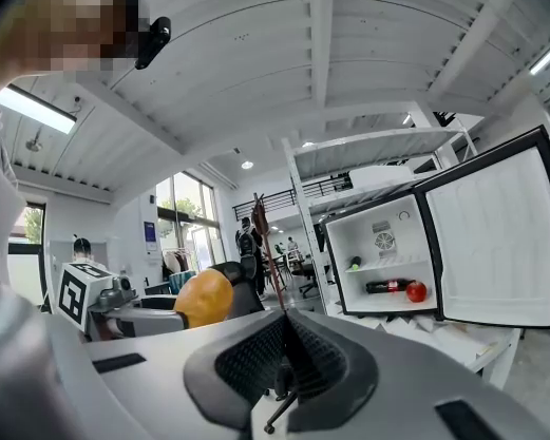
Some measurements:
<question>From the camera's point of view, is the spot at (423, 188) more than 0.2 m away? Return a boolean.</question>
<answer>True</answer>
<question>Along the viewing direction, how far away is the spot at (165, 176) in meters?</question>
<answer>2.16 m</answer>
<question>Estimate depth: the spot at (140, 197). Use meters.</question>
<answer>3.06 m</answer>
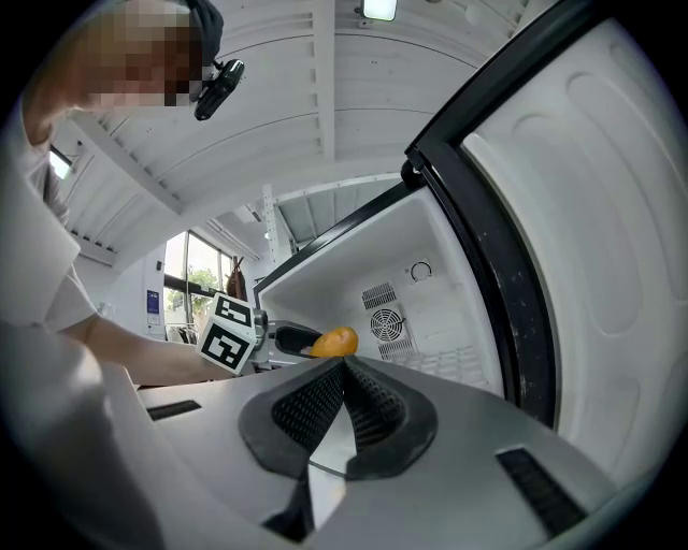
<question>From the camera's point of view, is the spot at (269, 345) more than 0.1 m away? Return a boolean.</question>
<answer>True</answer>
<question>Along the viewing direction, how far away is the spot at (385, 211) in meters?</question>
<answer>0.18 m</answer>
<question>Estimate depth: the spot at (324, 176). Use meters.</question>
<answer>1.64 m</answer>
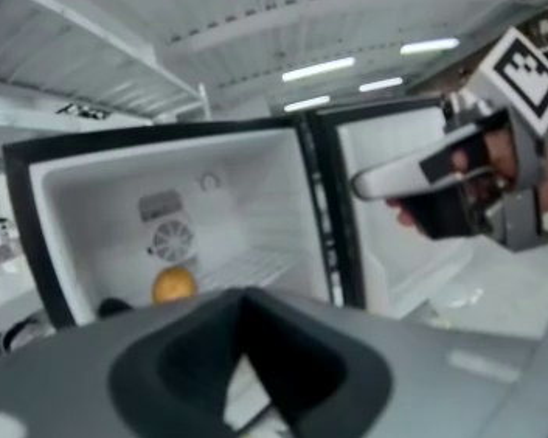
<question>From the camera's point of view, is the spot at (95, 271) more than 0.2 m away? Return a boolean.</question>
<answer>True</answer>
<question>Along the viewing direction, how far away is the spot at (177, 204) in meters?</question>
<answer>0.44 m</answer>
<question>Estimate depth: the spot at (101, 31). Use meters.</question>
<answer>0.57 m</answer>
